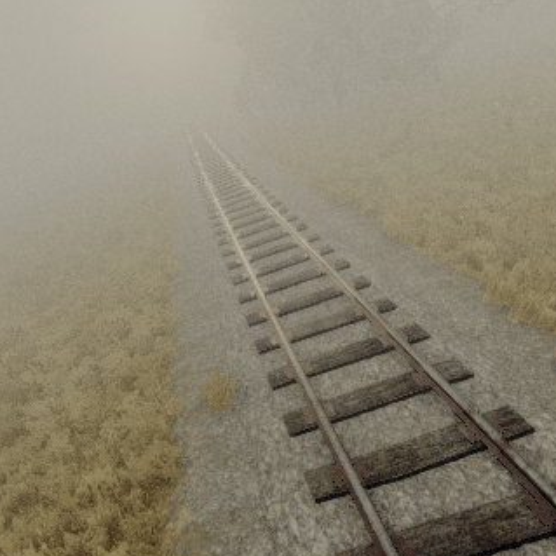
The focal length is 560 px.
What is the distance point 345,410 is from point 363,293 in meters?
3.63

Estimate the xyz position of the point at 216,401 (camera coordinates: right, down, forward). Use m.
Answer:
(-0.99, 1.90, 8.73)

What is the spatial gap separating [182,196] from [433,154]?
12287 millimetres

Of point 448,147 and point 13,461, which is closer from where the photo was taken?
point 13,461

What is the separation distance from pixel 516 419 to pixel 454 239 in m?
6.67

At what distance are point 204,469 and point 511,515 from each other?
3713 mm

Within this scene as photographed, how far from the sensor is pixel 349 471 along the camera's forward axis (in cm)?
640

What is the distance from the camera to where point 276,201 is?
19.5 m

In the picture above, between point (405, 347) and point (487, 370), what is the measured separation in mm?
1066

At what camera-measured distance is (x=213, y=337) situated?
37.2 ft

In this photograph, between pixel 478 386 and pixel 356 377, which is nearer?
pixel 478 386

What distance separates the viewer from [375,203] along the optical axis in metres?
17.4

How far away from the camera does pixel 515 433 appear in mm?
6619

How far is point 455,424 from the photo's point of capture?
6963 millimetres

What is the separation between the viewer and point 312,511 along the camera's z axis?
6326 millimetres

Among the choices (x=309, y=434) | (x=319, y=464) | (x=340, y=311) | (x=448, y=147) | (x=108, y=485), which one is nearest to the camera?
(x=319, y=464)

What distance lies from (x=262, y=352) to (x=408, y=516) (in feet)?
14.1

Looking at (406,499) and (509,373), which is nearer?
(406,499)

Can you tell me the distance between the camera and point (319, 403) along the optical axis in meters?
7.68

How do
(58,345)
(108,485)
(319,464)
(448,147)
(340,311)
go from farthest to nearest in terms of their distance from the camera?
(448,147)
(58,345)
(340,311)
(108,485)
(319,464)

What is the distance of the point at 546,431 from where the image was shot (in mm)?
6620
